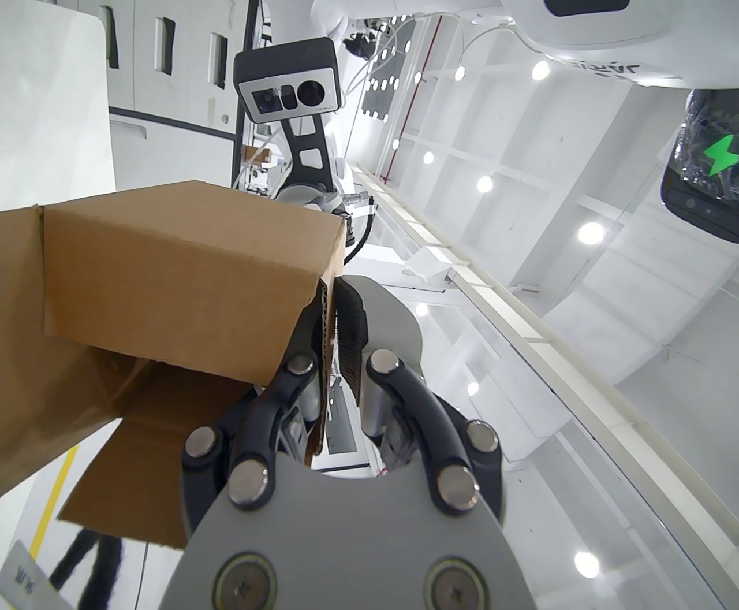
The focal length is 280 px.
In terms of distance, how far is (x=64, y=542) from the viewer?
1.454 m

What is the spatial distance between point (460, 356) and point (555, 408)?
178.3 cm

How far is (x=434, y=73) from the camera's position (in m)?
6.598

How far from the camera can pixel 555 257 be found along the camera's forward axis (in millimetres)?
4829

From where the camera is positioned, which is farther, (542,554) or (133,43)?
(542,554)

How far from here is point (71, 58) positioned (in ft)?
1.176

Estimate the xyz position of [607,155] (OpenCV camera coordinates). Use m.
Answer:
(4.019, -2.271, 3.982)

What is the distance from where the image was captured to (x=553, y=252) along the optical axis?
4.782 m

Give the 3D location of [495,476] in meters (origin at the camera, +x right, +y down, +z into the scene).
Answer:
(0.036, 0.044, 0.067)

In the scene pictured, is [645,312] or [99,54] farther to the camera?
[645,312]

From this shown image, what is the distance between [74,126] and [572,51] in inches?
25.64

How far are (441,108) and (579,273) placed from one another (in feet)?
16.489

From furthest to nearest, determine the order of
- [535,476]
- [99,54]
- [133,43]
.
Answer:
[535,476], [133,43], [99,54]

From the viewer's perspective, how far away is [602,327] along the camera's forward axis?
388.8 cm

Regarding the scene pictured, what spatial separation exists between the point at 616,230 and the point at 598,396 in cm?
262.8

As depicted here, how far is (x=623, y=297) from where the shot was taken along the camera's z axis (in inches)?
147.29

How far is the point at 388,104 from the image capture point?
7.366m

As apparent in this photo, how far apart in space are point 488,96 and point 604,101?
2355 millimetres

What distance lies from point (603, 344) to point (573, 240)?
5.984 feet

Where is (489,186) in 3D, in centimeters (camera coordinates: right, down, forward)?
(274.8, -229.1, 545.7)

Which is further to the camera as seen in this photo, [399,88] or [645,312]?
[399,88]

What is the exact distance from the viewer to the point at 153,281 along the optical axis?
9.7 cm

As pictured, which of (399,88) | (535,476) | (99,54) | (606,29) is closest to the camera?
(606,29)
